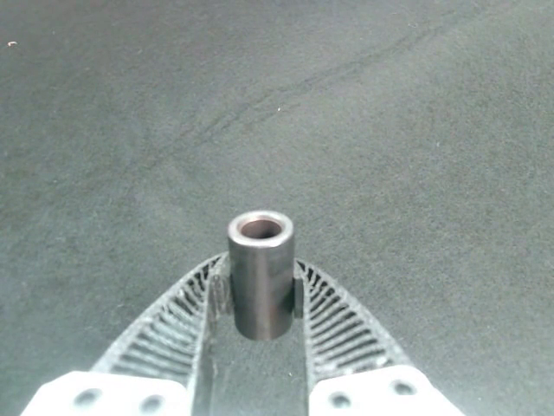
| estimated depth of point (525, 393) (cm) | 16.7 |
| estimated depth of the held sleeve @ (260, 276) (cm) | 10.9 |
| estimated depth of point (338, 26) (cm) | 29.0 |
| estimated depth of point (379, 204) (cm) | 21.4 |
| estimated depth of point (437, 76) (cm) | 26.5 |
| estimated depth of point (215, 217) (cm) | 20.7 |
